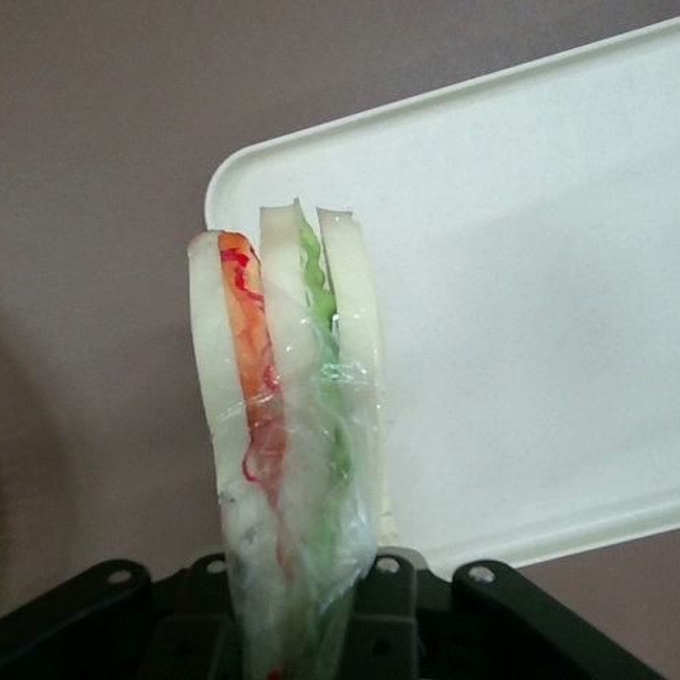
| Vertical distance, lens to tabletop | 12.1 in |
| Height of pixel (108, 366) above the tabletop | 0.0 in |
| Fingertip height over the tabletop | 6.1 in |
